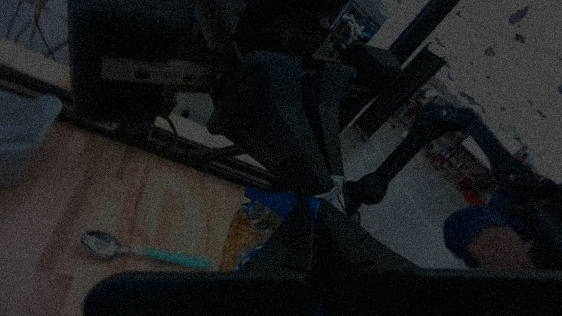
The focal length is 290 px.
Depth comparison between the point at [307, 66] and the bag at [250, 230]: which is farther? the point at [307, 66]
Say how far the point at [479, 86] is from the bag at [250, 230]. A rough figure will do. about 467 cm
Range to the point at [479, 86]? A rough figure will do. about 382 cm
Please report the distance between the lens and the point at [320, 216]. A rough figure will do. about 9 cm
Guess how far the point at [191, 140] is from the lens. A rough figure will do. about 67 cm
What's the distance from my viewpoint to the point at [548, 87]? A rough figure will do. about 315 cm
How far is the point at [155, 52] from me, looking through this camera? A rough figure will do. about 11 cm
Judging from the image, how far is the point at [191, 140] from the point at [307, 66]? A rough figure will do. about 56 cm
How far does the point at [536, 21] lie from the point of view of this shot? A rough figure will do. about 308 cm
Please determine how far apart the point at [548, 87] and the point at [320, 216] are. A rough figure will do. about 434 cm
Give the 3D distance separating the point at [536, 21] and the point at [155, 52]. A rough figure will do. about 434 cm
